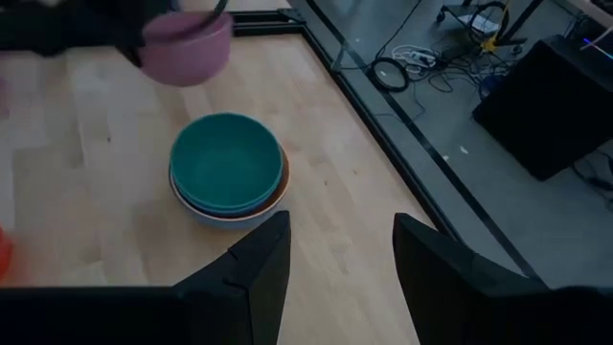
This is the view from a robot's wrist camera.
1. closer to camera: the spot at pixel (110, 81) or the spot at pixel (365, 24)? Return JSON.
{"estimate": "spot at pixel (110, 81)"}
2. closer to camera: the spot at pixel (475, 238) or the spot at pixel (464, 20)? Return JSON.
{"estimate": "spot at pixel (475, 238)"}
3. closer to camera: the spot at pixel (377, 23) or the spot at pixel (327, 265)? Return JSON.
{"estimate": "spot at pixel (327, 265)"}
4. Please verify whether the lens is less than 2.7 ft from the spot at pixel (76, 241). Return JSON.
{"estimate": true}
